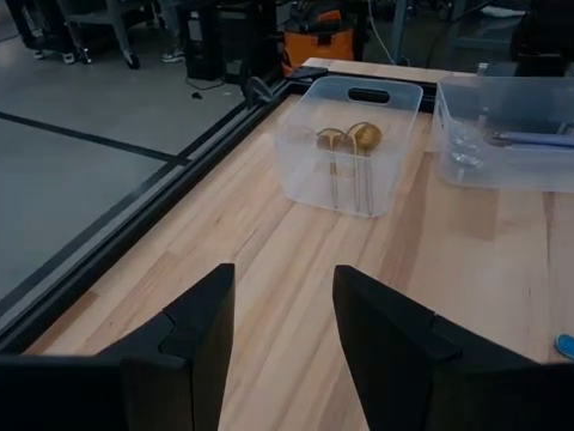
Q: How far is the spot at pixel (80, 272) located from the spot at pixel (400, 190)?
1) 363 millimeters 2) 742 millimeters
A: 1)
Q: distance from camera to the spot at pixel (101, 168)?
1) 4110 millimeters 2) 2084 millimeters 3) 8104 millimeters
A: 2)
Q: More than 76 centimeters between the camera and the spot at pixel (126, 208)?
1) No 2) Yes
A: 2)
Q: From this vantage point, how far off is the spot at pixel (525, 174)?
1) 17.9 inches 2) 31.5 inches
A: 1)
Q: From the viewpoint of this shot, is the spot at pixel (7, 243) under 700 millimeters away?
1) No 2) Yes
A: 1)
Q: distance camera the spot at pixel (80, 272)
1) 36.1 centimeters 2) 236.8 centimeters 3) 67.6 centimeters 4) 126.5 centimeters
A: 1)
